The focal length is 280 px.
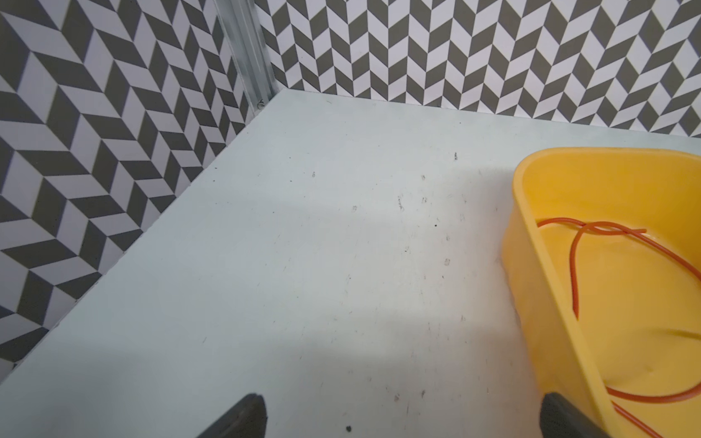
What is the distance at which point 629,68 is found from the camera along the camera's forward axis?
0.335 metres

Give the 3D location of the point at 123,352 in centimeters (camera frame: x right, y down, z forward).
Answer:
(-15.5, 8.8, 21.5)

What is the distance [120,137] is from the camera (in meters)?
0.338

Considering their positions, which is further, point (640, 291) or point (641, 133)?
point (641, 133)

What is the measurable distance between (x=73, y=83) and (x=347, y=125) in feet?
0.880

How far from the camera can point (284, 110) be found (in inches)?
18.51

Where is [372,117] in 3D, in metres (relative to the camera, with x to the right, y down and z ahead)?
(0.040, -0.142, 0.444)

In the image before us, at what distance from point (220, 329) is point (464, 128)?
383 mm

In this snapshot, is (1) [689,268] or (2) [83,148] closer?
(1) [689,268]

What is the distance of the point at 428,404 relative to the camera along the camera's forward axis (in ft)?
0.544

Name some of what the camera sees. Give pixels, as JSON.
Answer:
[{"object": "red cable", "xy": [573, 268]}, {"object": "yellow tub", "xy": [525, 242]}]

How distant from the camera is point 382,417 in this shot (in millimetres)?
165

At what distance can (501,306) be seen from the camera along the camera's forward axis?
203 mm

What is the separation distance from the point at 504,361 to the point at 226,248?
0.246 metres

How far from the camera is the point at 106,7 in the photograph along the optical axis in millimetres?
317

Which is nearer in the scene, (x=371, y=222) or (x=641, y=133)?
(x=371, y=222)

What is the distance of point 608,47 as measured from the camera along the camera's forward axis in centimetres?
33.3

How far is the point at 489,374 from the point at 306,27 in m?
0.470
